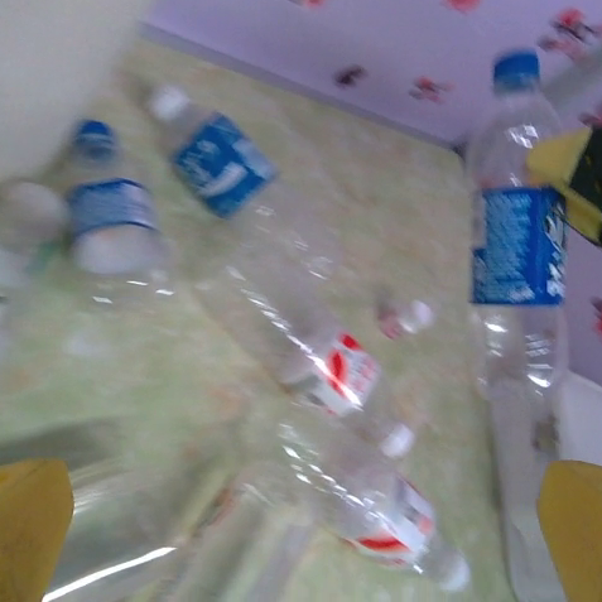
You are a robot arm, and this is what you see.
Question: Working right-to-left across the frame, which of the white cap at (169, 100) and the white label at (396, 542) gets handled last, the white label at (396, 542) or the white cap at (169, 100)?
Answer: The white cap.

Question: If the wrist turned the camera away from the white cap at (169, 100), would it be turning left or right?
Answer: Right.

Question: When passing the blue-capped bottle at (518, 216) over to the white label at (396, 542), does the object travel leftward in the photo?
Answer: Yes.

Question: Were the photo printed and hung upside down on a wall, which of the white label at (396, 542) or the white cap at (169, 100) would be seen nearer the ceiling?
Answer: The white label.

